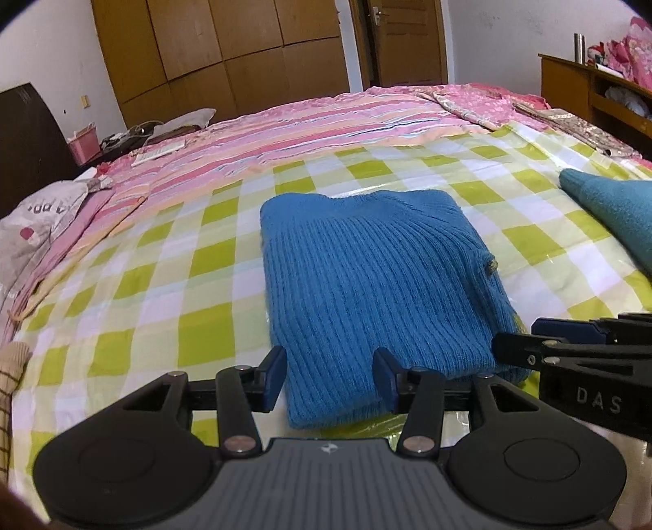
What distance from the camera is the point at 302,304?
0.187 m

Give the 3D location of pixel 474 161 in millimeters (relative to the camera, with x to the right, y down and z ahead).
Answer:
(223, -186, 402)

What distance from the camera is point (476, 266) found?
0.182m

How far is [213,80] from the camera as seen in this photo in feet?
5.420

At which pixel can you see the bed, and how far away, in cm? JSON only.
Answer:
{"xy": [163, 261], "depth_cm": 34.4}

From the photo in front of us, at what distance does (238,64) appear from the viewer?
1.623 m

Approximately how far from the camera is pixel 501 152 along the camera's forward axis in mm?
427

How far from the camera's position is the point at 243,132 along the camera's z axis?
0.789 meters

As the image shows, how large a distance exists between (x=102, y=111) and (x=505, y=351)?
7.668ft

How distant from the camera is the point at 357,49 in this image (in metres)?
2.072

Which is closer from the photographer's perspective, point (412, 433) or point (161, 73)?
point (412, 433)

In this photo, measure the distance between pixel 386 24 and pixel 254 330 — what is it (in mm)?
2806

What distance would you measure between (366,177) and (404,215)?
7.11 inches

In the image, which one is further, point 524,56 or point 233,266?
point 524,56

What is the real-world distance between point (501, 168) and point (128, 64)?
2.365 m

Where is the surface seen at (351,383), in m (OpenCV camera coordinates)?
(0.012, 0.054, 0.157)

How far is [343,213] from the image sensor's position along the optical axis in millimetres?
266

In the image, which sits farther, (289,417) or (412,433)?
(289,417)
